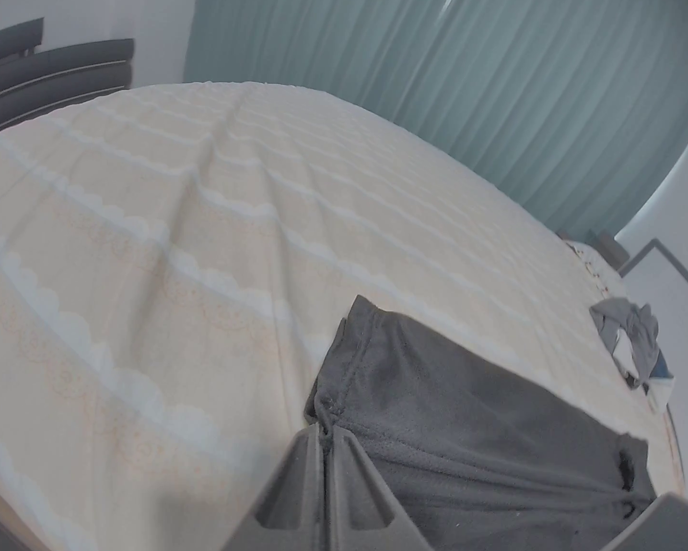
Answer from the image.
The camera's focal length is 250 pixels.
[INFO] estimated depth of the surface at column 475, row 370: 16.4 cm
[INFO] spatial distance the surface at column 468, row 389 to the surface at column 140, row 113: 51.7 cm
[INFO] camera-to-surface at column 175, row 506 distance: 5.6 cm
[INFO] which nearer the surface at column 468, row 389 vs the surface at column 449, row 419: the surface at column 449, row 419
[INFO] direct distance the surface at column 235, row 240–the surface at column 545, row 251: 81.2 cm
